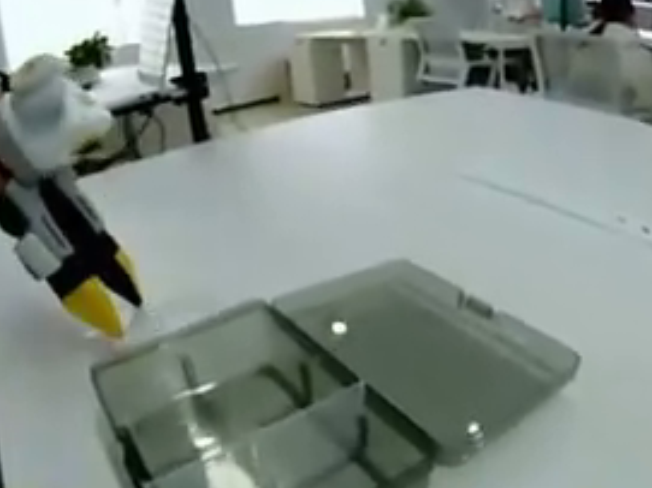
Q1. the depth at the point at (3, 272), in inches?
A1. 19 in

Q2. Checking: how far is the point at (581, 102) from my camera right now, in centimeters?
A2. 199 cm

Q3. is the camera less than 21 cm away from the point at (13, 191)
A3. nope

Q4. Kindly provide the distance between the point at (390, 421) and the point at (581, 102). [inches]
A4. 87 in

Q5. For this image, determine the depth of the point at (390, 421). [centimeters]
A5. 22 cm

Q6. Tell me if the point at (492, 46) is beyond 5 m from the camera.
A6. nope

